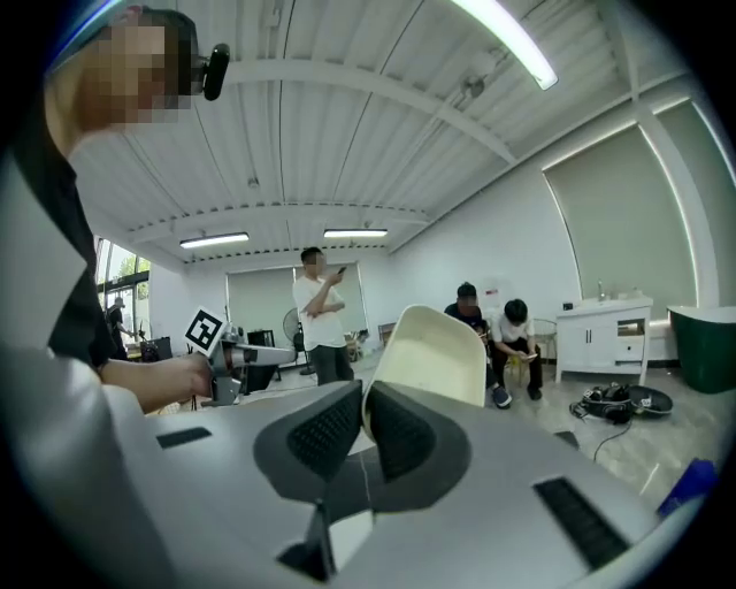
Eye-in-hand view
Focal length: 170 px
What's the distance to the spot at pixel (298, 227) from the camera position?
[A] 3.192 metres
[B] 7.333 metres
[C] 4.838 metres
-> A
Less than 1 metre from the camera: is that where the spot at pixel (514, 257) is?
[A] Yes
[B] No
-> B
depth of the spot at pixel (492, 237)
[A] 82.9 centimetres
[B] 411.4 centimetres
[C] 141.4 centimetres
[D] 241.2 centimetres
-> D
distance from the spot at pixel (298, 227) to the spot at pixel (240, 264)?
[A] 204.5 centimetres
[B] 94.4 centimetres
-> A
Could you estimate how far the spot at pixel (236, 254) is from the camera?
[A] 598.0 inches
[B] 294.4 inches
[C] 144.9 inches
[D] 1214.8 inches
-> C
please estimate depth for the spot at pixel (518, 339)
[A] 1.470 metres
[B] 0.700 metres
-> A
